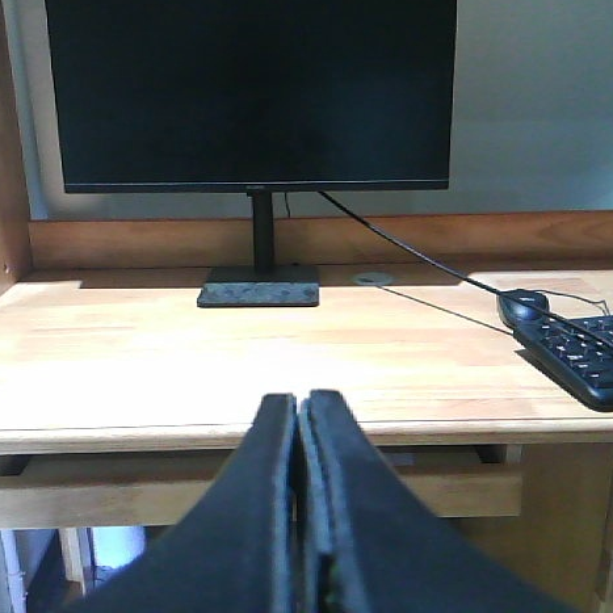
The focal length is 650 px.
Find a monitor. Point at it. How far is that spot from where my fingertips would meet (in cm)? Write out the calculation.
Where the fingertips would meet: at (303, 439), depth: about 12.0 cm
Monitor: at (253, 88), depth: about 87.9 cm
Ahead = object depth - fingertip depth = 87.9 - 12.0 = 75.9 cm
Right of the fingertips: about -6.6 cm
Down from the fingertips: about -28.3 cm
Straight-line distance = sqrt(ahead^2 + right^2 + down^2) = sqrt(75.9^2 + (-6.6)^2 + (-28.3)^2) = 81.3 cm
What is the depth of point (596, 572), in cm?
69.9
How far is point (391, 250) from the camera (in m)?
1.10
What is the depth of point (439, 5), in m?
0.85
